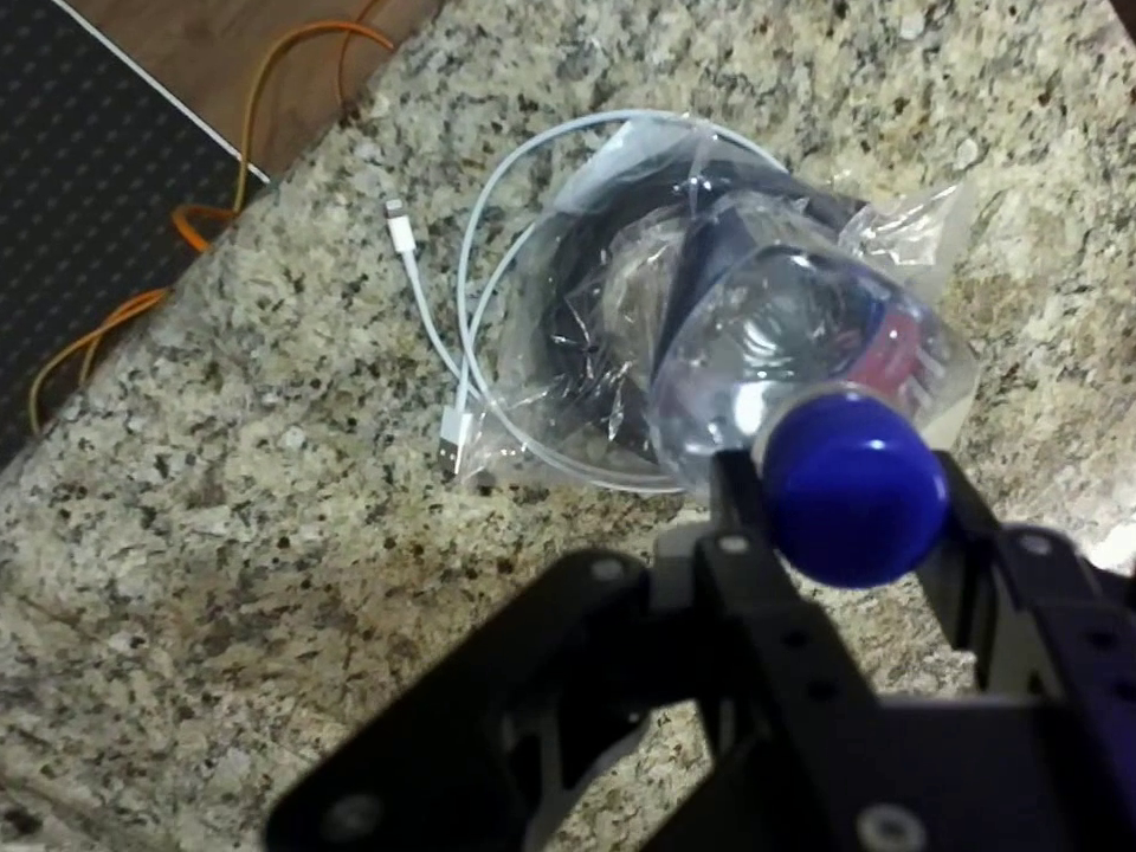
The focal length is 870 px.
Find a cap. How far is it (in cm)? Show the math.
Position in the image: (852, 475)
Endpoints: (833, 392), (876, 584)
Size in pixels = √((876 − 833)² + (584 − 392)²) = 197 px
Actual size ≈ 3.4 cm
Distance = focal length × actual size ÷ size in pixels = 870 × 3.4 ÷ 197 = 15.0 cm
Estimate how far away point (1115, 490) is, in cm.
43.2
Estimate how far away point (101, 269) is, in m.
1.062
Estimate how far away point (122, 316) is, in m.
1.084
